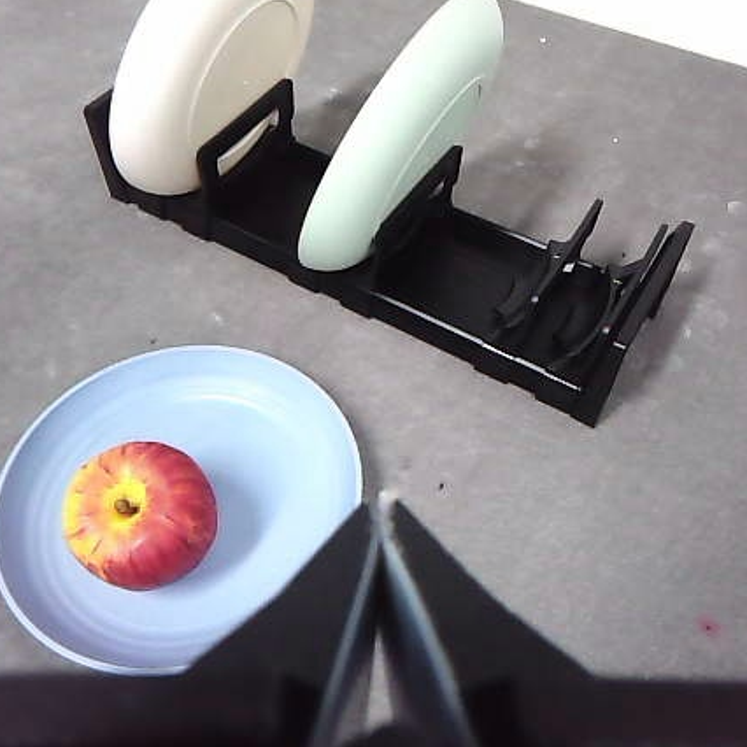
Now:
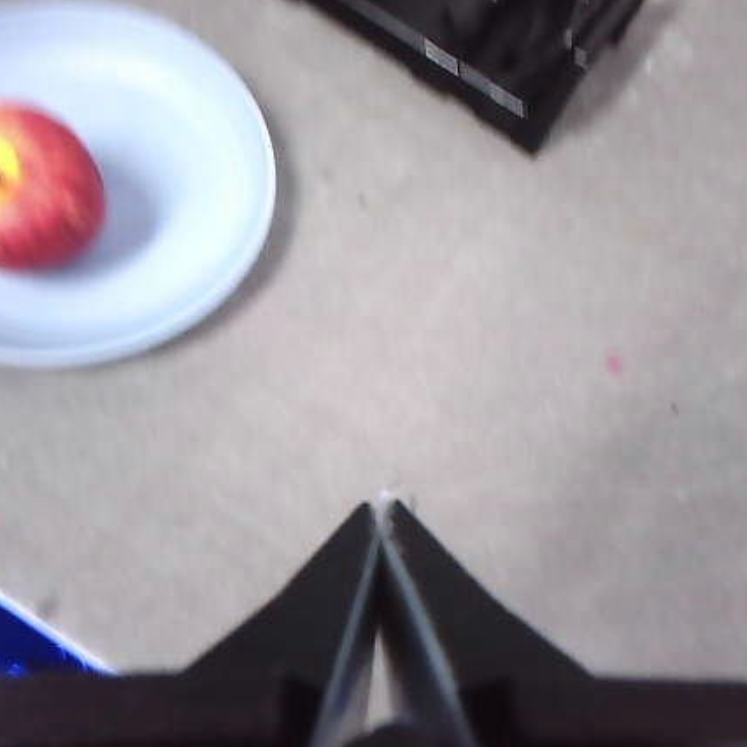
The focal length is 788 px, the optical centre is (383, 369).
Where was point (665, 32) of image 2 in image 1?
[698, 301]
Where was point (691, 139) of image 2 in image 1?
[741, 395]
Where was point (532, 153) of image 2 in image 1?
[592, 425]
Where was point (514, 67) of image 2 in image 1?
[563, 351]
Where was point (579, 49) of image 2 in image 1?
[617, 342]
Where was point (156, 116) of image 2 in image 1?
[257, 432]
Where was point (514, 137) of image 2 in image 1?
[573, 413]
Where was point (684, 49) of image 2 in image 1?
[719, 315]
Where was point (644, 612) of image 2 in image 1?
out of view
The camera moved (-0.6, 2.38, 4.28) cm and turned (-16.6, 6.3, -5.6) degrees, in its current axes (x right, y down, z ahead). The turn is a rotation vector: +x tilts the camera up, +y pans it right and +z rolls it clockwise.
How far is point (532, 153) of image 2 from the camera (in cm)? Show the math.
Match in image 1: (592, 425)
Lens distortion: small
Without the rotation = (592, 425) rotated by (16.6, -6.3, 5.6) degrees = (509, 211)
Disparity in y = 211 − 153 = 58 px
Pixels from centre = 211 − 369 = -158 px
Depth = (focal length × move down − pixels from centre × move ahead) ÷ disparity = (788 × 2.38 − (-158) × 4.28) ÷ 58 = (1875.44 − (-676.24)) ÷ 58 = 2551.68 ÷ 58 = 44.0 cm
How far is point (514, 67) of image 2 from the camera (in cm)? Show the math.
Match in image 1: (563, 351)
Lens distortion: small
Without the rotation = (563, 351) rotated by (16.6, -6.3, 5.6) degrees = (492, 132)
Disparity in y = 132 − 67 = 65 px
Pixels from centre = 132 − 369 = -237 px
Depth = (focal length × move down − pixels from centre × move ahead) ÷ disparity = (788 × 2.38 − (-237) × 4.28) ÷ 65 = (1875.44 − (-1014.36)) ÷ 65 = 2889.8 ÷ 65 = 44.5 cm
